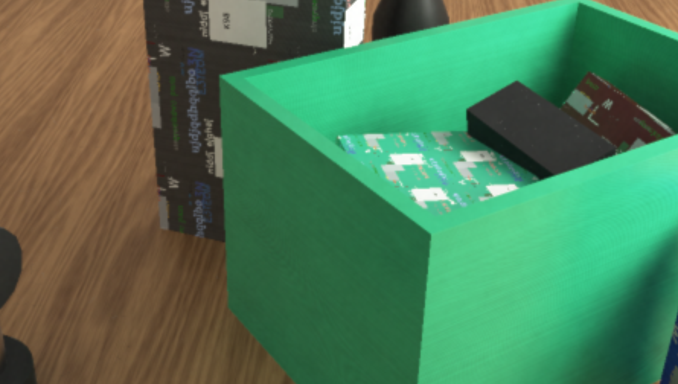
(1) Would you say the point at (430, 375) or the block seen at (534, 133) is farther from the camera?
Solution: the block seen at (534, 133)
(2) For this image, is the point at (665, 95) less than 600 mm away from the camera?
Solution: no
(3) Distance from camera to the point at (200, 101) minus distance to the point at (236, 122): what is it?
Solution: roughly 135 mm
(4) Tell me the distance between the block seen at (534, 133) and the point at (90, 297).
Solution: roughly 409 mm
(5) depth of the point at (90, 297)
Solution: roughly 836 mm
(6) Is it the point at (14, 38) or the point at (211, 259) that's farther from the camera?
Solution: the point at (14, 38)
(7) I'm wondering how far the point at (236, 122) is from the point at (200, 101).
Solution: roughly 146 mm
